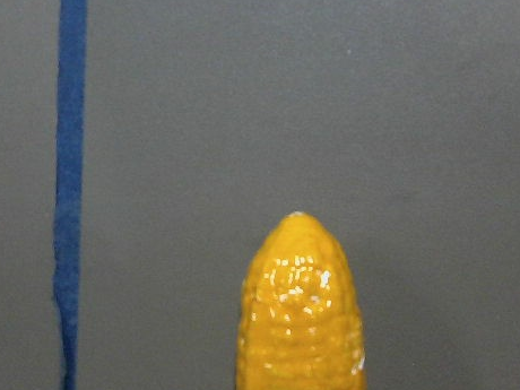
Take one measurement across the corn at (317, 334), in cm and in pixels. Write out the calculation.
True size ≈ 3.5 cm
Opposite edges: (239, 334), (362, 334)
Apparent size = 362 - 239 = 123 px
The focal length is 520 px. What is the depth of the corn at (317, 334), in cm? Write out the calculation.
Depth = focal length · true size / apparent size = 520 · 3.5 / 123 = 14.8 cm
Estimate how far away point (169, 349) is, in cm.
18.7
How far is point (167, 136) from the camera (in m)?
0.18
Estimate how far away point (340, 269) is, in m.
0.15
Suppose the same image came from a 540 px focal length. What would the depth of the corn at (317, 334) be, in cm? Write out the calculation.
Depth = focal length · true size / apparent size = 540 · 3.5 / 123 = 15.4 cm
